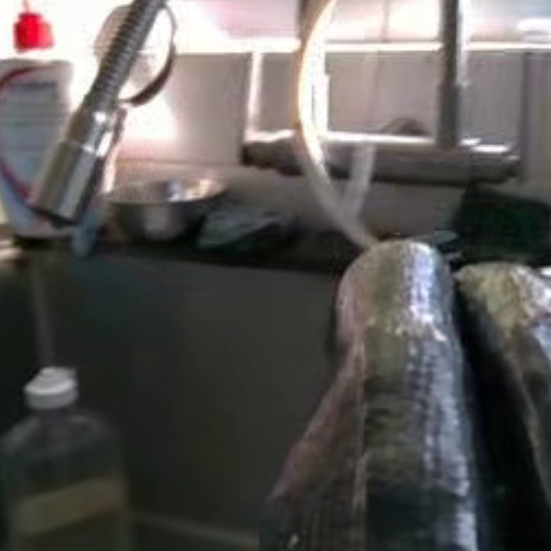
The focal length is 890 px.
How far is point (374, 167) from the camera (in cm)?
53.9
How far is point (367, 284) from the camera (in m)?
0.085
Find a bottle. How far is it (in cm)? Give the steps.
Location: (60, 459)
Edge pixels: (5, 501), (125, 485)
Apparent span = √((125 - 5)² + (501 - 485)²) = 121 px
True span ≈ 7.3 cm
Distance from the camera = focal length · true span / apparent span = 890 · 7.3 / 121 = 53.7 cm
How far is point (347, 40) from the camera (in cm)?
55.3
